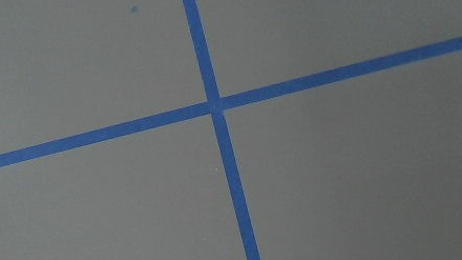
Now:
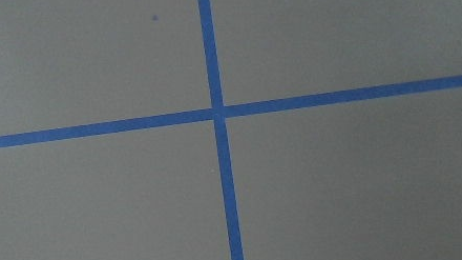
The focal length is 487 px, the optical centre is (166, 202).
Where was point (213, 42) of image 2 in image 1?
[201, 29]
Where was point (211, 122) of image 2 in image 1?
[209, 117]
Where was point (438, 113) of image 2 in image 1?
[451, 78]
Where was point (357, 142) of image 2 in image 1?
[367, 120]
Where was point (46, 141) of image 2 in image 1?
[34, 158]
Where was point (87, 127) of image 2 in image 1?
[76, 138]
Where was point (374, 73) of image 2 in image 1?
[378, 42]
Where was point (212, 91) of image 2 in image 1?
[206, 82]
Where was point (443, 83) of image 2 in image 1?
[453, 45]
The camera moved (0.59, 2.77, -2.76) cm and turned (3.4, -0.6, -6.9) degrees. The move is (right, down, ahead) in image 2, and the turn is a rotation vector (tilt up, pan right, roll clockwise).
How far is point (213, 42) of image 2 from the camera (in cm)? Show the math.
Match in image 1: (201, 29)
Lens distortion: small
Corrected for the turn = (201, 29) rotated by (-3.4, 0.6, 6.9) degrees = (224, 66)
Disparity in y = 66 − 42 = 24 px
Pixels from centre = 66 − 202 = -136 px
Depth = (focal length × move down − pixels from centre × move ahead) ÷ disparity = (487 × 2.77 − (-136) × (-2.76)) ÷ 24 = (1348.99 − 375.36) ÷ 24 = 973.63 ÷ 24 = 40.6 cm
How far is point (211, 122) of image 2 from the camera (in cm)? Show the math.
Match in image 1: (209, 117)
Lens distortion: small
Corrected for the turn = (209, 117) rotated by (-3.4, 0.6, 6.9) degrees = (222, 152)
Disparity in y = 152 − 122 = 30 px
Pixels from centre = 152 − 202 = -50 px
Depth = (focal length × move down − pixels from centre × move ahead) ÷ disparity = (487 × 2.77 − (-50) × (-2.76)) ÷ 30 = (1348.99 − 138) ÷ 30 = 1210.99 ÷ 30 = 40.4 cm
